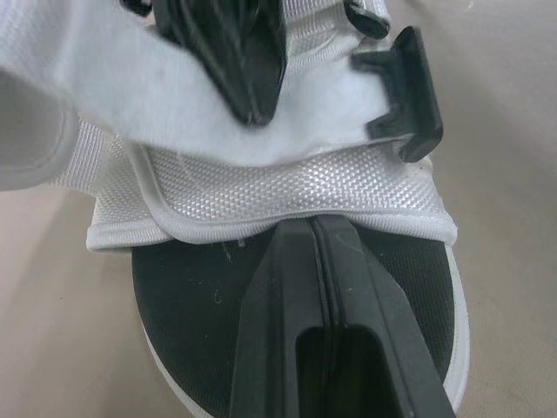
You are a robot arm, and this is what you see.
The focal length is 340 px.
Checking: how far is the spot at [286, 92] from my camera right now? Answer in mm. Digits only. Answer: 89
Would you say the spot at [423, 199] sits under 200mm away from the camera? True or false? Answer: true
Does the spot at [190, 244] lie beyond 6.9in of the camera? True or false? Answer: false
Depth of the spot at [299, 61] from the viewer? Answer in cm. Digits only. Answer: 8.9
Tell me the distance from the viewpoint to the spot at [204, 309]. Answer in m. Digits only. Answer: 0.094
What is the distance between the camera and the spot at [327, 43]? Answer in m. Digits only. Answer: 0.092
